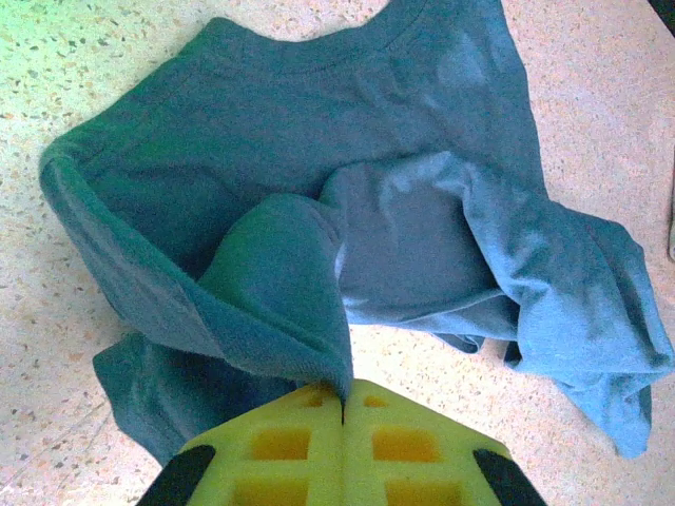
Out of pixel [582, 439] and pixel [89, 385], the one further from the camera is pixel [582, 439].
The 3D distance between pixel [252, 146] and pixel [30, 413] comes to 16 centimeters.
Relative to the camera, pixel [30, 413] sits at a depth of 17 centimeters.
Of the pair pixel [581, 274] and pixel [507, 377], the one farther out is pixel [507, 377].
